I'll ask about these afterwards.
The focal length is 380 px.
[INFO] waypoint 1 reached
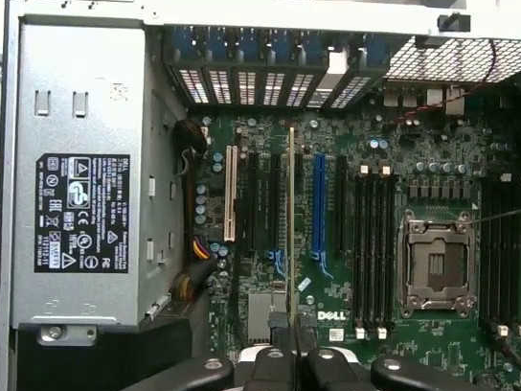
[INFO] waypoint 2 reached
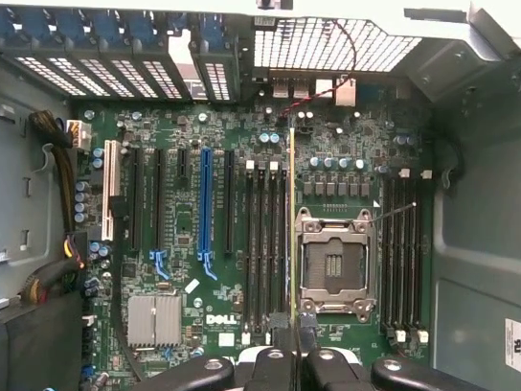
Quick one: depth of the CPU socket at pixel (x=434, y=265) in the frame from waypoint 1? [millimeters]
Approx. 354 mm.

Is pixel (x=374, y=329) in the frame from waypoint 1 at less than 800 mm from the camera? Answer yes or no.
Yes.

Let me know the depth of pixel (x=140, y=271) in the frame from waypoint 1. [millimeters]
Approx. 213 mm.

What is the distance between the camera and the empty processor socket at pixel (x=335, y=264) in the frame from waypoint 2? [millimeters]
Approx. 338 mm.

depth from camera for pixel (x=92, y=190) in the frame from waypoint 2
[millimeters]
Approx. 337 mm.

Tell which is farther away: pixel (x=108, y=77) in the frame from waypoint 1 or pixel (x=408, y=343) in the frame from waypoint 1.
Pixel (x=408, y=343) in the frame from waypoint 1.

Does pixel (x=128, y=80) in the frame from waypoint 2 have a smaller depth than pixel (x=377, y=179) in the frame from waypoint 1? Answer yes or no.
Yes.

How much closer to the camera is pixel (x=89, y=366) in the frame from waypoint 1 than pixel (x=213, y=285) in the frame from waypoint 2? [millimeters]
134 mm.

